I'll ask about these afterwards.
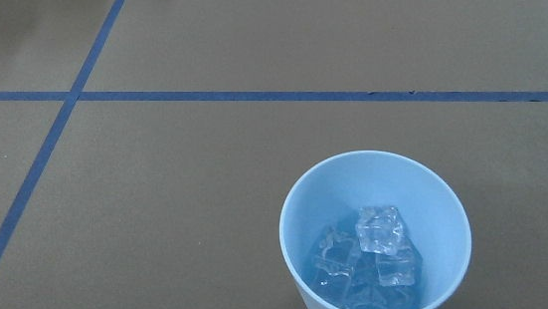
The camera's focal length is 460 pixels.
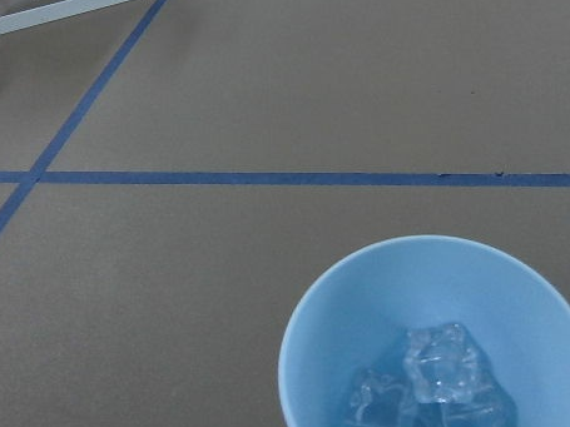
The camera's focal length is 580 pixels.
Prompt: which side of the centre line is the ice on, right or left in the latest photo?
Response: right

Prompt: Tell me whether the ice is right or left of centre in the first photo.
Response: right

